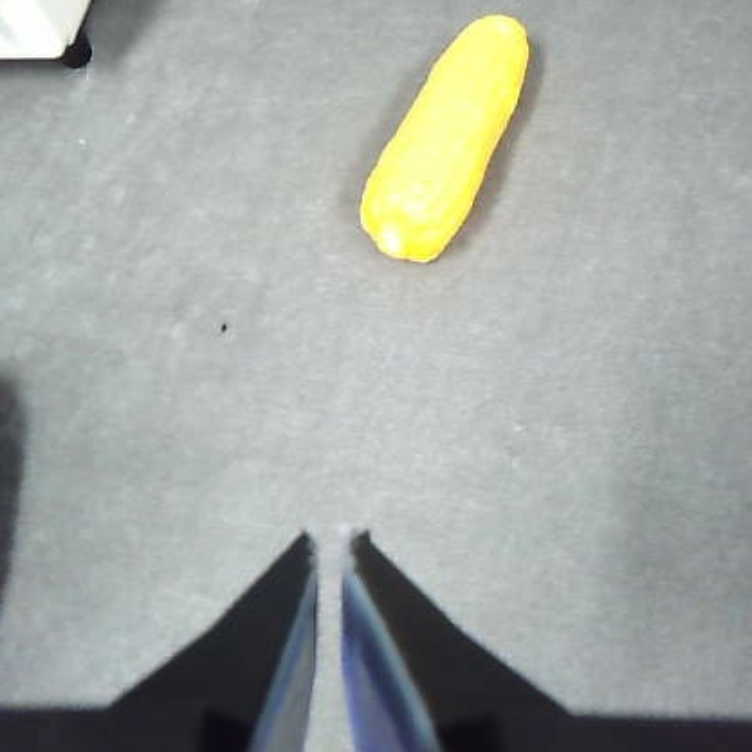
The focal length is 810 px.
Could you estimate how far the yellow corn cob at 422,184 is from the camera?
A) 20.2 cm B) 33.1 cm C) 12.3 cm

B)

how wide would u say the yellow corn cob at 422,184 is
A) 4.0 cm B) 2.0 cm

A)

